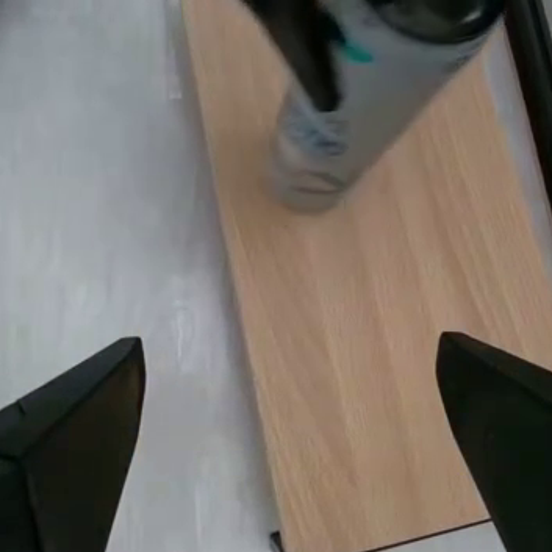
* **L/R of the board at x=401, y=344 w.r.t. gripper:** Right.
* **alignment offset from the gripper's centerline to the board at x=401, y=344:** 8 cm right / 8 cm down.
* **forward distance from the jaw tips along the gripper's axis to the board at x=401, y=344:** 17 cm.
